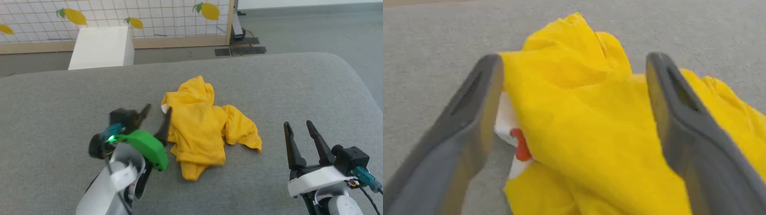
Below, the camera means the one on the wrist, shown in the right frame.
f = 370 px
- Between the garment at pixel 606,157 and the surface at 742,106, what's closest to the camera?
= garment at pixel 606,157
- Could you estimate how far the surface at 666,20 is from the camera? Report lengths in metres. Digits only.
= 0.399
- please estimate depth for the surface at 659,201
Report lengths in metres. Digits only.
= 0.169
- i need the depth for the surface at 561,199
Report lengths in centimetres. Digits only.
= 20.1
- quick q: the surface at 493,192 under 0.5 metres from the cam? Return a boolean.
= true
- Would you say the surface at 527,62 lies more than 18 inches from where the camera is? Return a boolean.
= false
